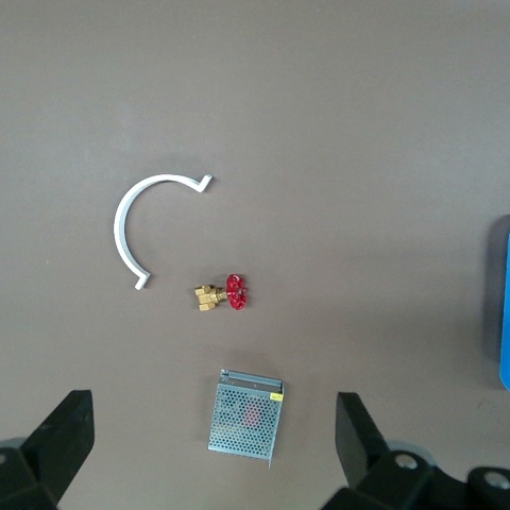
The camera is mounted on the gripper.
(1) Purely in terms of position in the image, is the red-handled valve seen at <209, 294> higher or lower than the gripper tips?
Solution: Higher
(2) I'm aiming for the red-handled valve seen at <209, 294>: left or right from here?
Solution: Left
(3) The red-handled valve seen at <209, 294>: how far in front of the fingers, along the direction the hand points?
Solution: Roughly 17.5 inches
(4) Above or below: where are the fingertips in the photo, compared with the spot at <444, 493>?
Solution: Above
